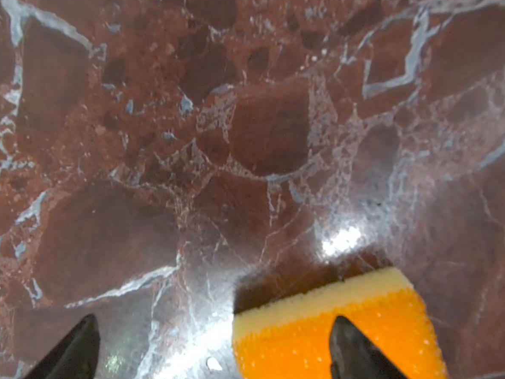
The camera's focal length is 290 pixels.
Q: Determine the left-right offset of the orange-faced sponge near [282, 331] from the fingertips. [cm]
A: 2.8 to the right
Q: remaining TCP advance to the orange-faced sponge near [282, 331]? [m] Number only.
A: 0.009
